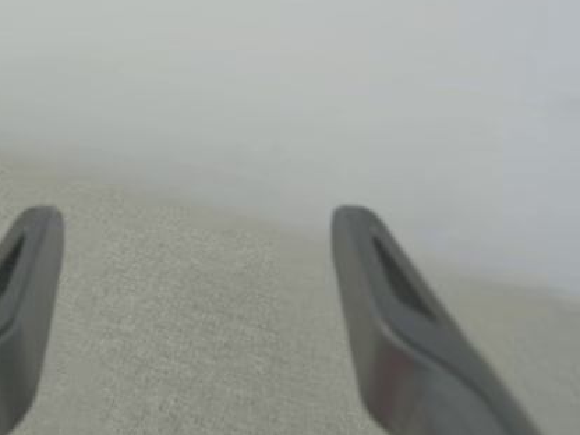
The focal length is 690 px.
Relative to the camera, the point at (573, 315) sits at a depth of 0.46m.
Measured from the camera, the point at (62, 77) is 0.63m away.
From the viewpoint of this photo, the point at (407, 219) is 0.65m away.
From where the picture was taken, the point at (318, 27) is about 0.57m away.
The camera is separated from the point at (324, 152) by 0.63m.
The z-distance from the camera to the point at (138, 50) is 0.61m.
